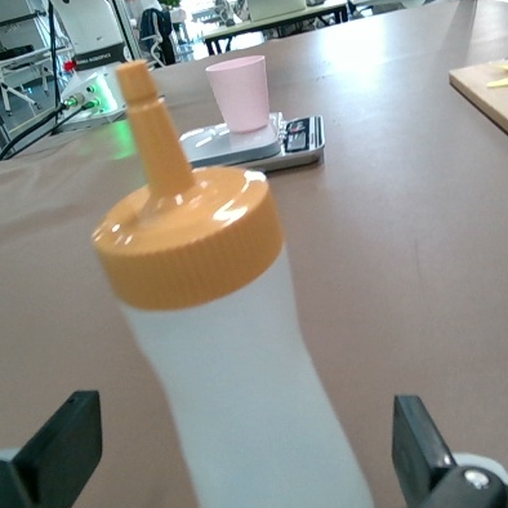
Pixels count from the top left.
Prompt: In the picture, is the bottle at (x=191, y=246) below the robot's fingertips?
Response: No.

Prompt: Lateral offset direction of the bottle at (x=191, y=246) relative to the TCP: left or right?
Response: I'd say left.

